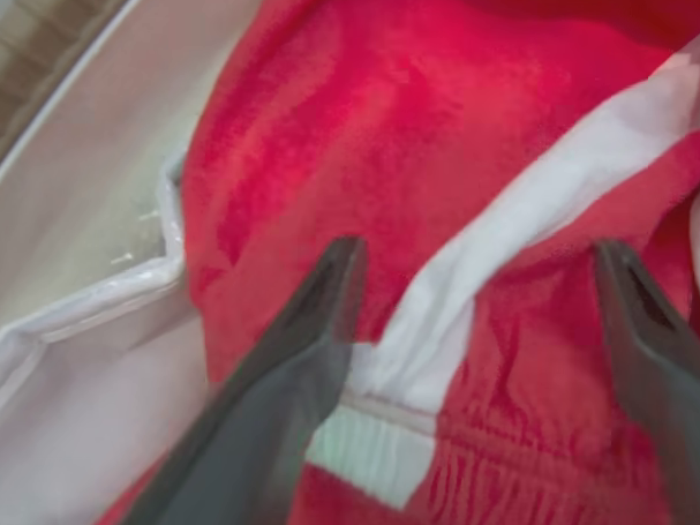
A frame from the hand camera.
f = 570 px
From this vantage point, how far off is the white liner at x=15, y=429?

approximately 13.9 centimeters

How distant is the white liner at x=15, y=429 from pixel x=132, y=352?

approximately 3.0 centimeters

how far is pixel x=149, y=126 from pixel x=7, y=502 in real life

approximately 8.7 centimeters

Pixel x=52, y=422: more than 30 centimeters from the lens or not? (yes/no)

no

